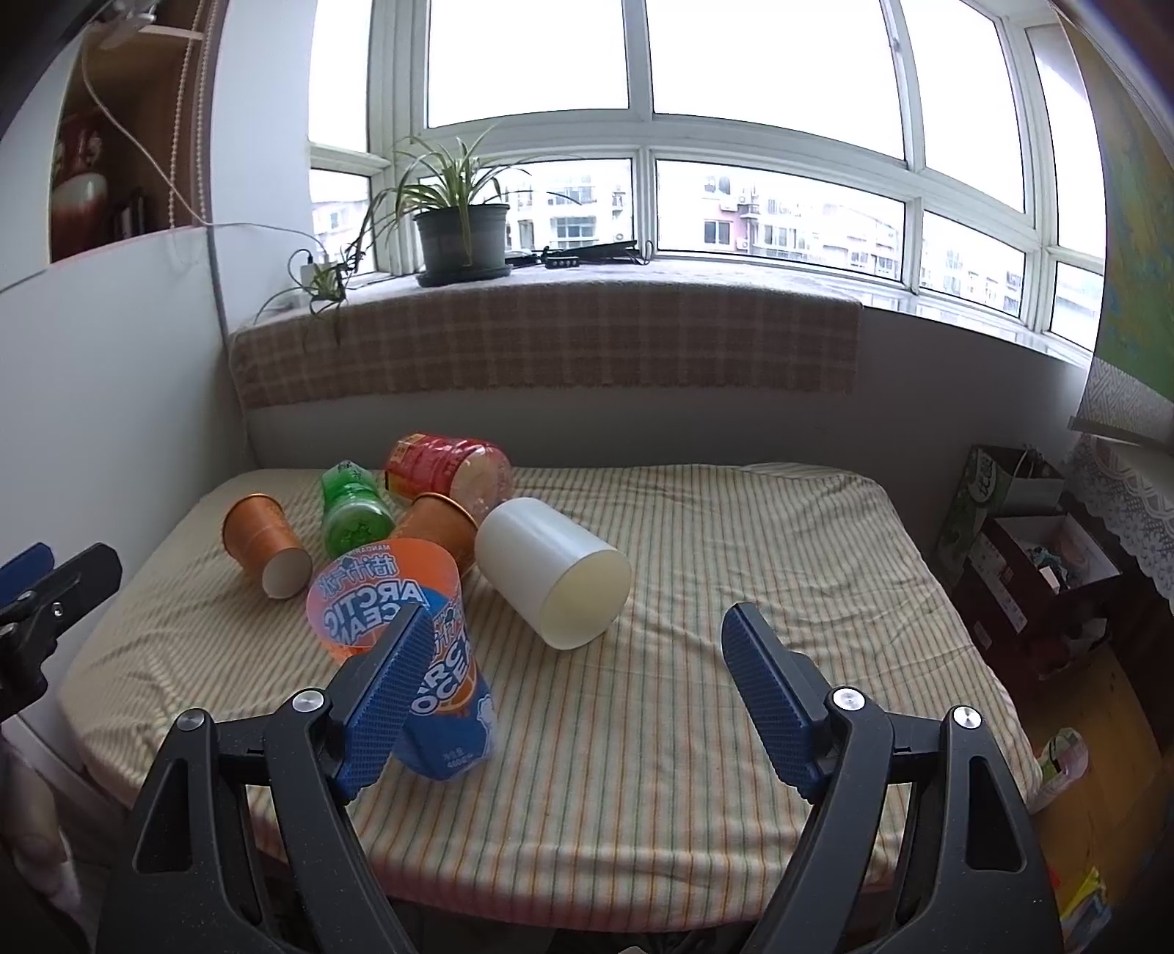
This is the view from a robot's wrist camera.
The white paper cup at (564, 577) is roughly 65 millimetres across.
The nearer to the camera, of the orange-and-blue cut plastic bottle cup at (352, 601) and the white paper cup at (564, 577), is the orange-and-blue cut plastic bottle cup.
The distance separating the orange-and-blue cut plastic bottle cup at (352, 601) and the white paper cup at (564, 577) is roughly 119 millimetres.
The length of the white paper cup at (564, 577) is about 109 millimetres.
